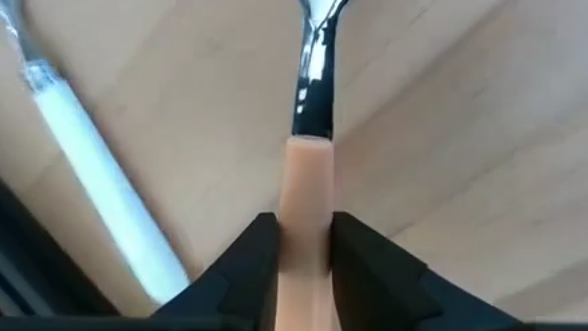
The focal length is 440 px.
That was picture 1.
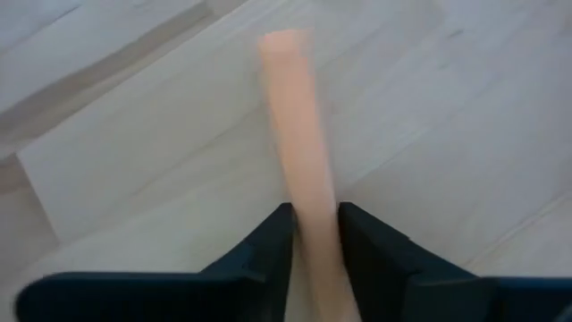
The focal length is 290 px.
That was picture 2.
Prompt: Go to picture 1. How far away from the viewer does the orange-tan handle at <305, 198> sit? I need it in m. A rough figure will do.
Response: 0.10 m

